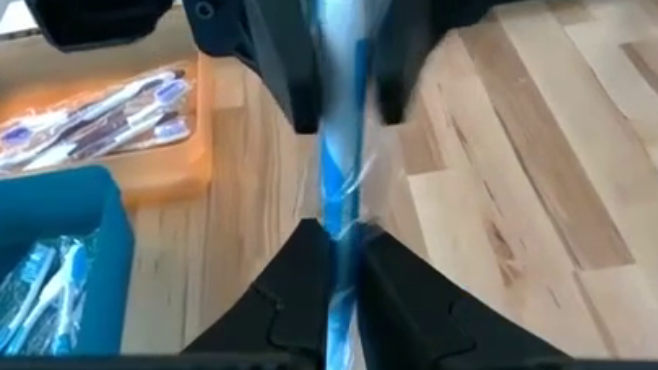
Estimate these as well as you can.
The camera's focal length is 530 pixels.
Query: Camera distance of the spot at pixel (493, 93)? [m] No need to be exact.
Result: About 0.48 m from the camera.
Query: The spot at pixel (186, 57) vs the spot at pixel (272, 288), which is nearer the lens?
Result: It's the spot at pixel (272, 288).
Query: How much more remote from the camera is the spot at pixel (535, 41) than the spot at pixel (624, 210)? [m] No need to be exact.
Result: The gap is 0.13 m.
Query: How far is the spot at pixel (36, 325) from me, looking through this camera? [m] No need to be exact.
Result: Estimated at 0.36 m.
